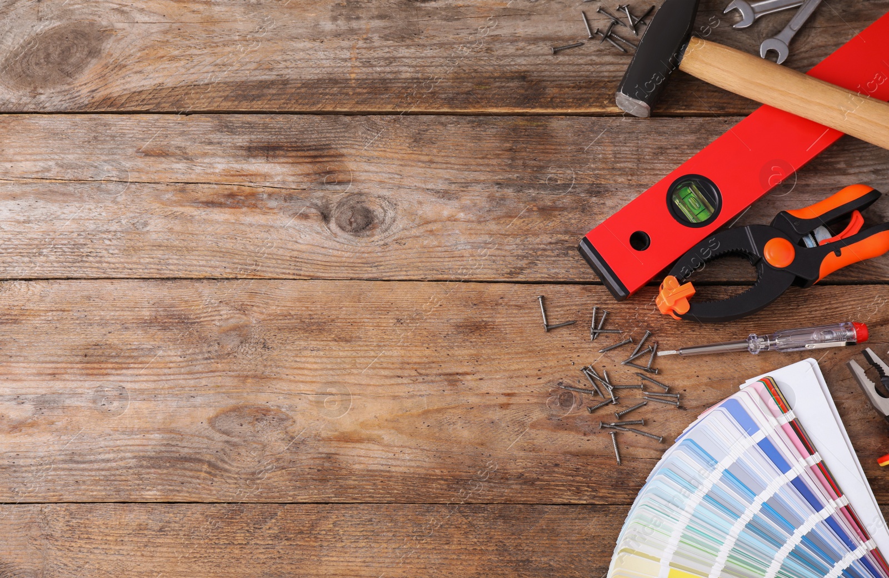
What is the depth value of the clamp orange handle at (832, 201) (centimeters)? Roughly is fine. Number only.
46

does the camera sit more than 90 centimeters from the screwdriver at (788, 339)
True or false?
false

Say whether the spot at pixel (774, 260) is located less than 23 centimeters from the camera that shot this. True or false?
false

